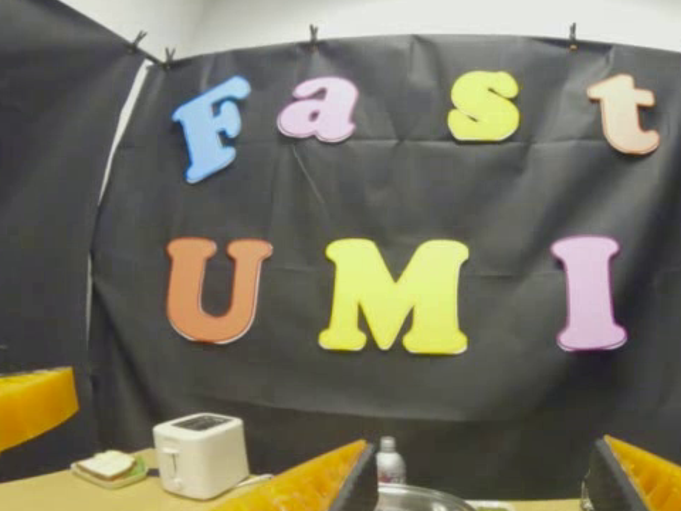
Estimate the camera's range to the surface at 510,169. Reply in plain English. Around 109.3 cm.
Estimate the camera's range to the surface at 300,203. Reply in plain English. I'd estimate 121.0 cm.
camera-to-surface at 114,212 minus camera-to-surface at 644,151? Reply in plain English. The gap is 33.1 cm.
